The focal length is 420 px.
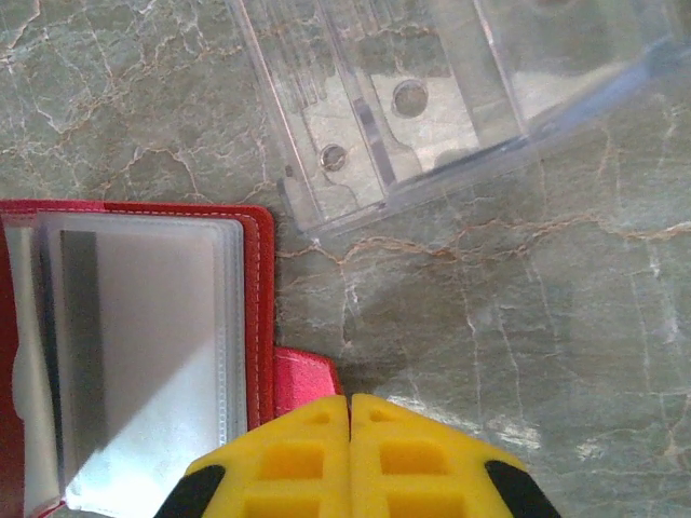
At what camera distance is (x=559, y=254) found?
0.101 meters

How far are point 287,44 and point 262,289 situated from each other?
67mm

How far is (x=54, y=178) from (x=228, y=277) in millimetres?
81

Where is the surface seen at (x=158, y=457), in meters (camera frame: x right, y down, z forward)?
(-0.055, 0.058, 0.120)

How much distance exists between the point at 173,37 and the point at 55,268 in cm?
7.4

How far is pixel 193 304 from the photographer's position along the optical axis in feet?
0.362

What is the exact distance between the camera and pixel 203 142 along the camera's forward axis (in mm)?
124

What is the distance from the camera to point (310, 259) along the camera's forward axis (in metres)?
0.119

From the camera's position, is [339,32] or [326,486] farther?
[339,32]

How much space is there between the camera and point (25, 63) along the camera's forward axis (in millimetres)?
138

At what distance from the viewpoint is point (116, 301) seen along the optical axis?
0.114 m

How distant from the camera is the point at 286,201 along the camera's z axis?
119 mm

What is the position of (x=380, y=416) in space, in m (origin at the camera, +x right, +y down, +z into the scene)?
(0.006, 0.031, 0.081)

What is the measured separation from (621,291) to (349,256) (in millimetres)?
67

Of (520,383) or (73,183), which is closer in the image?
(520,383)

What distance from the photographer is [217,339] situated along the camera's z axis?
0.363 feet

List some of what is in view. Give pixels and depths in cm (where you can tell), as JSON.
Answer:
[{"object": "clear plastic tray", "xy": [432, 97]}, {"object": "small red folding card holder", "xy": [260, 303], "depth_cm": 11.9}, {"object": "grey marbled worktop", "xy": [540, 325], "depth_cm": 10.5}]

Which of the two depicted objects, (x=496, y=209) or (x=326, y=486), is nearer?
(x=326, y=486)
